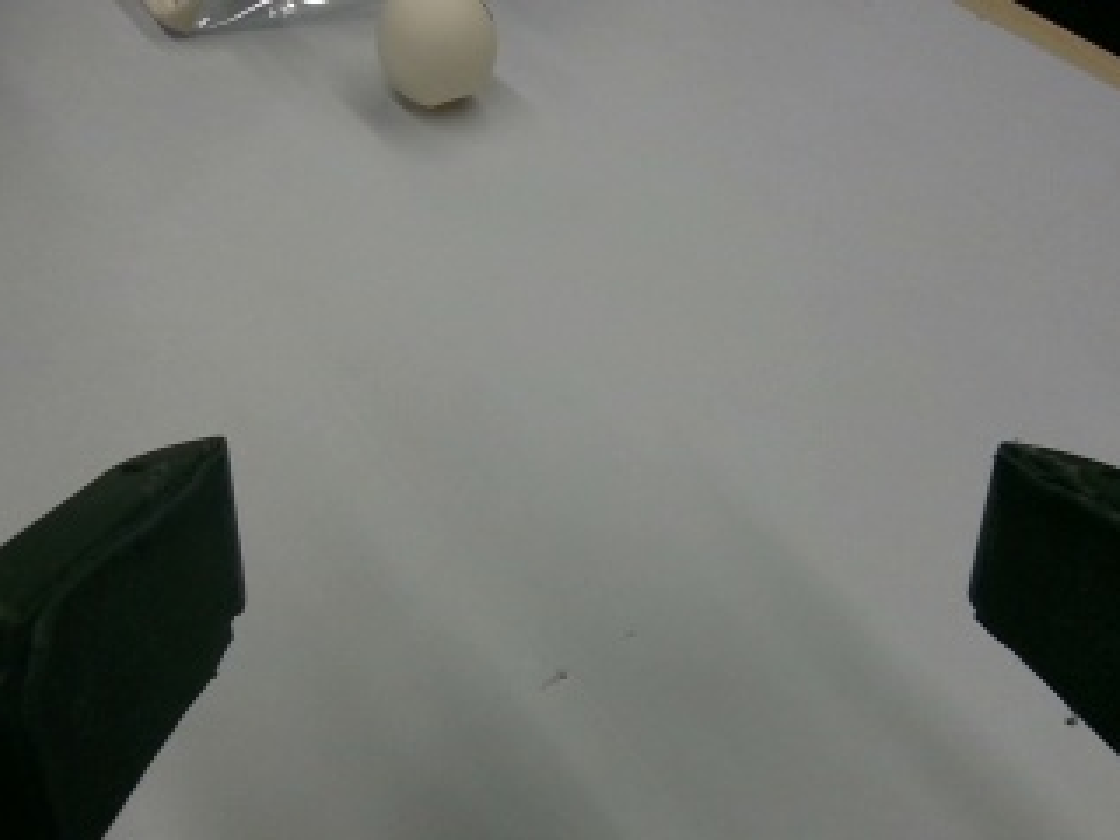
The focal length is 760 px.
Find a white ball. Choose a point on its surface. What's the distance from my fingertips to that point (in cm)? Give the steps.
Where the fingertips would meet: at (601, 463), depth ≈ 11.2 cm
White ball: at (432, 43), depth ≈ 23.7 cm
Forward = object depth - fingertip depth = 23.7 - 11.2 = 12.5 cm
Right of the fingertips ≈ -4.3 cm
Down from the fingertips ≈ -12.4 cm
Straight-line distance = √(forward² + right² + down²) = √(12.5² + (-4.3)² + (-12.4)²) = 18.1 cm
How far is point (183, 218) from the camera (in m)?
0.217
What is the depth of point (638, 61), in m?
0.300
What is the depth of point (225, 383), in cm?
18.6
